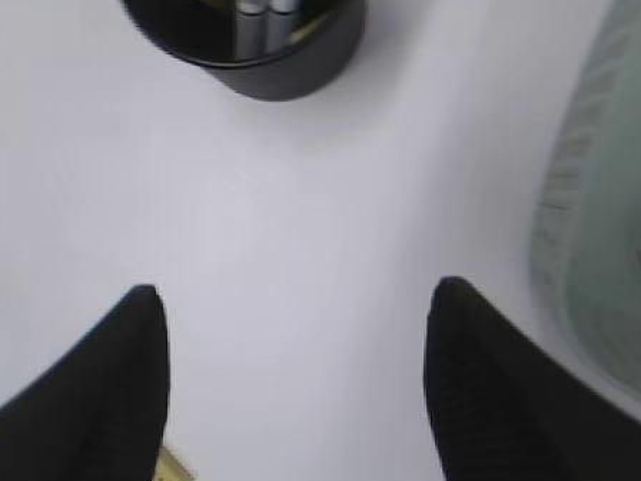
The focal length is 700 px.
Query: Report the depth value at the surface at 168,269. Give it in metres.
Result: 0.305 metres
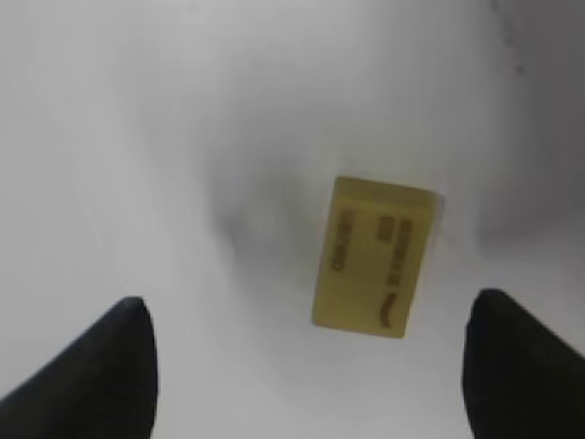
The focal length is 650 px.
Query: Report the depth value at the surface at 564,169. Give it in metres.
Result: 0.132 metres
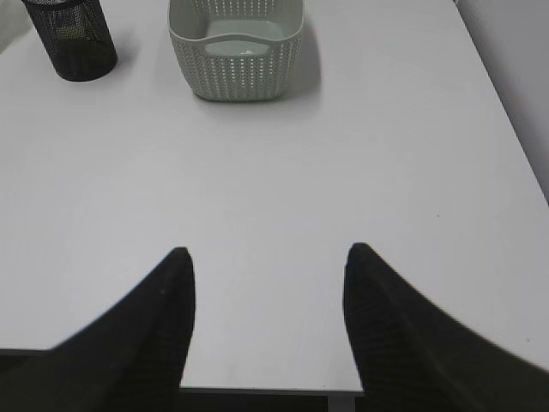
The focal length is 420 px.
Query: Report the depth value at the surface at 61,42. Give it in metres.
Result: 0.476 metres
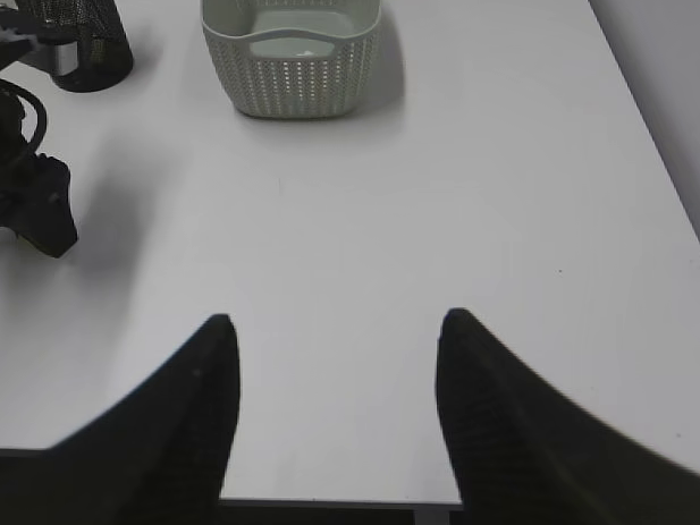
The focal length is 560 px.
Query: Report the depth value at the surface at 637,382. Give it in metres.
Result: 0.346 metres
